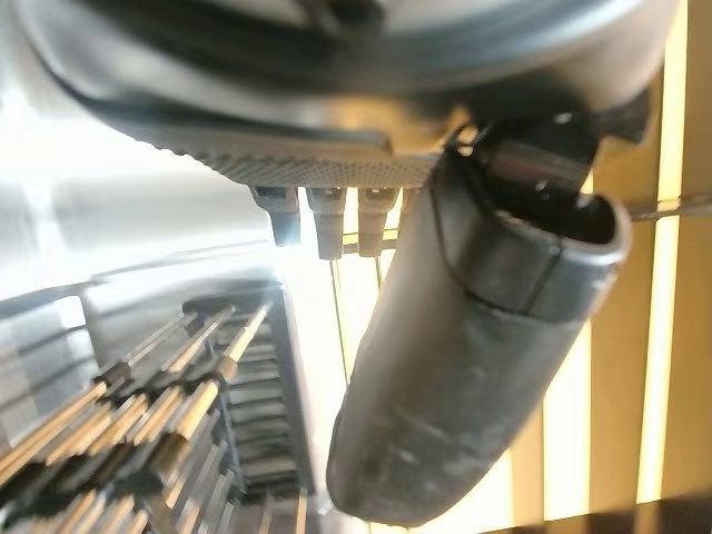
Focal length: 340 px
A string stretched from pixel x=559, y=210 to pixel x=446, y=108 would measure 0.9 in.
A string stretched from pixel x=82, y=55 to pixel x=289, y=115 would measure 1.1 in.
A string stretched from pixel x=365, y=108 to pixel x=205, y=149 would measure 1.3 in.
